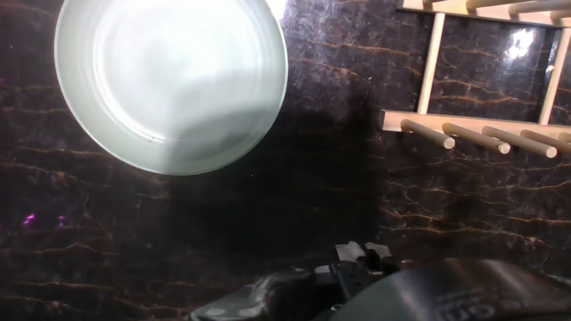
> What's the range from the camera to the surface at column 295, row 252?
The depth is 44.6 centimeters.
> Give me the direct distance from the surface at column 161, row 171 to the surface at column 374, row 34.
About 24.2 centimeters, straight-line.
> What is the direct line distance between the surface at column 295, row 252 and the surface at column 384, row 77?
Roughly 20.9 centimeters in a straight line.
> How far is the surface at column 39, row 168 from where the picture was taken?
Estimated at 39.5 centimeters.
